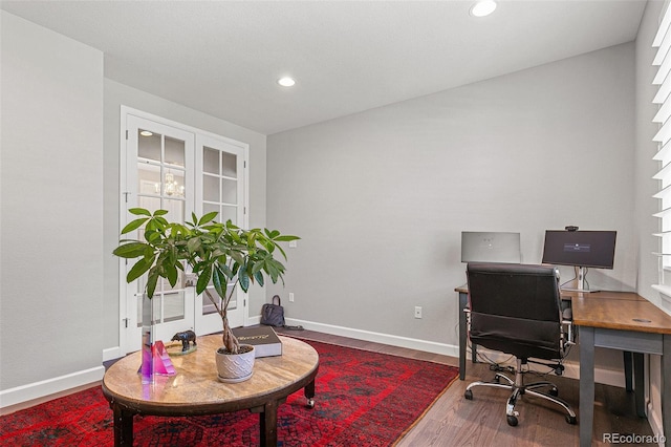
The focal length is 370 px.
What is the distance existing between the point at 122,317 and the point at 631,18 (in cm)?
463

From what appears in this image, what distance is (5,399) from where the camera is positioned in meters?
2.39

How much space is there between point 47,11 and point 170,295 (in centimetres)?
265

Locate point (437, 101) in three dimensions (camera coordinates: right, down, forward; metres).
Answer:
(1.02, -1.22, 3.69)

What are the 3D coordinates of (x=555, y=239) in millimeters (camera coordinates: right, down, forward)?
(1681, 124, 2832)

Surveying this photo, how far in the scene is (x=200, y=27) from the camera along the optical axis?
2.58 metres

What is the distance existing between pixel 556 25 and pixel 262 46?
2.10 metres

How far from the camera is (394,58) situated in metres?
2.99

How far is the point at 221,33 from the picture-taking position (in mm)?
2639

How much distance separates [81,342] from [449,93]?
12.4 ft

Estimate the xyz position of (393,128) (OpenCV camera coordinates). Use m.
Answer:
(0.62, -1.02, 3.97)

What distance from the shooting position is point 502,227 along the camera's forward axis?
3285 mm

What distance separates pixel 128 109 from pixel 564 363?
442 cm

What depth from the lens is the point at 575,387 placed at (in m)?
2.75

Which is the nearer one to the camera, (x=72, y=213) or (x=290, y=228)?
(x=72, y=213)

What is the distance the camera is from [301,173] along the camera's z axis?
4.74 m

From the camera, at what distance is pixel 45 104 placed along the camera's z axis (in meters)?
2.61

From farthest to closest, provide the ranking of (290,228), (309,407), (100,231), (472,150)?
(290,228), (472,150), (100,231), (309,407)

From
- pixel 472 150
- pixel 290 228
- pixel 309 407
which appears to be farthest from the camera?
pixel 290 228

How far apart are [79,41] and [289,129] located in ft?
8.10

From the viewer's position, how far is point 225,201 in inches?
180

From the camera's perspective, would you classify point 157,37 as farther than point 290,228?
No

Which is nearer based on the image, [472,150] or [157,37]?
[157,37]
